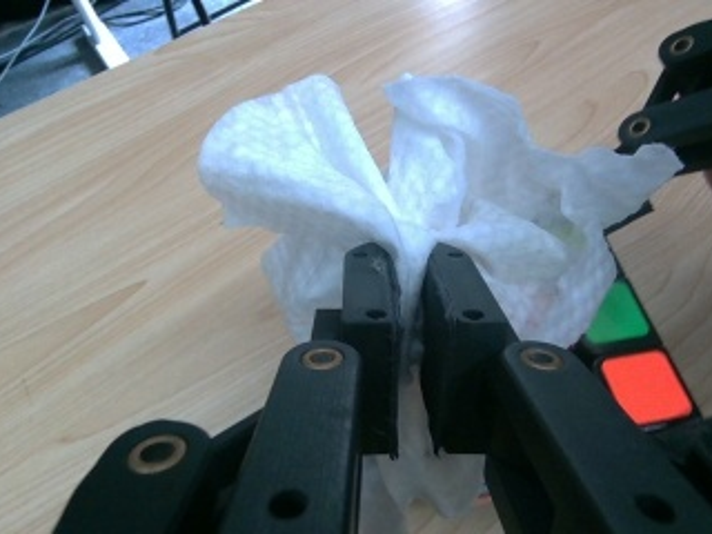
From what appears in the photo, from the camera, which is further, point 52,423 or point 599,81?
point 599,81

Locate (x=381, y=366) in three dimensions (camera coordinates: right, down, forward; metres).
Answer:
(0.004, 0.015, 0.073)

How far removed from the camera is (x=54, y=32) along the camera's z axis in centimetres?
158.1

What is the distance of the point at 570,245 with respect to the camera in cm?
9.8

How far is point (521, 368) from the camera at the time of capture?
64 mm

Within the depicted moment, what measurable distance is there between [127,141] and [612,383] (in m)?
0.289

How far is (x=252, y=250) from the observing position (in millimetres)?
233

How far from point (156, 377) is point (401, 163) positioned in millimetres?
151

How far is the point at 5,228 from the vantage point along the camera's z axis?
0.851 feet

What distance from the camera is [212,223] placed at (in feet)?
0.804

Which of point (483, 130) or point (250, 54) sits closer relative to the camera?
point (483, 130)

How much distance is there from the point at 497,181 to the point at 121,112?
0.288 m

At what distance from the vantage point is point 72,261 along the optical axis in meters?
0.240

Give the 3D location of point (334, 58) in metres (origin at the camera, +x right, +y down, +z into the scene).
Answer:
(-0.014, -0.137, 0.317)

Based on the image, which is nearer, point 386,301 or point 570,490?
point 570,490

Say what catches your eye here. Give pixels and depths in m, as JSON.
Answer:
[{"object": "crumpled white tissue", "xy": [443, 190], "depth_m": 0.098}]

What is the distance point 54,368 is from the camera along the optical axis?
20.7cm

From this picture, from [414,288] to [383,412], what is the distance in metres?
0.025
